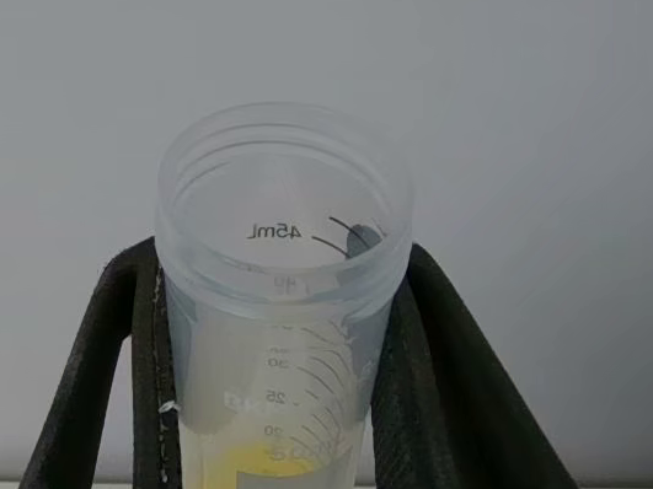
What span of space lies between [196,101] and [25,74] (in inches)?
2.57

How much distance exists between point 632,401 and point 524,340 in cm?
7.5

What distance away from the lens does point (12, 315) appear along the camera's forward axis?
350 mm

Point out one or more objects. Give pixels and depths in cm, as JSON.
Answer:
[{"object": "upright yellow-pigment tube", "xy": [276, 374], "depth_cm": 10.7}]

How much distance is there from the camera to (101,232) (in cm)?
33.3

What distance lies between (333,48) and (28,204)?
0.138 meters

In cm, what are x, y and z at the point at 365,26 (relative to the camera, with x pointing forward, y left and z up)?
(30.3, -1.3, 7.9)

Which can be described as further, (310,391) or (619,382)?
(619,382)

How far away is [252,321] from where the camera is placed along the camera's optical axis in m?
0.102

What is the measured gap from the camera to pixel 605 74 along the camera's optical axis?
12.90 inches

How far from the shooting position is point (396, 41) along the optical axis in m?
0.307

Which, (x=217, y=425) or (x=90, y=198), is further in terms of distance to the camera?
(x=90, y=198)

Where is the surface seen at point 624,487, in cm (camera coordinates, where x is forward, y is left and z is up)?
(46.0, -16.1, -13.4)

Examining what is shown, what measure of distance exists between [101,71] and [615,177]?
0.213 metres

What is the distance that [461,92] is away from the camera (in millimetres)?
323

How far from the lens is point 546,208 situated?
357mm

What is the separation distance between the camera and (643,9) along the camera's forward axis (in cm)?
31.6

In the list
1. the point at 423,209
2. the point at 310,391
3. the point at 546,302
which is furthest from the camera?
the point at 546,302
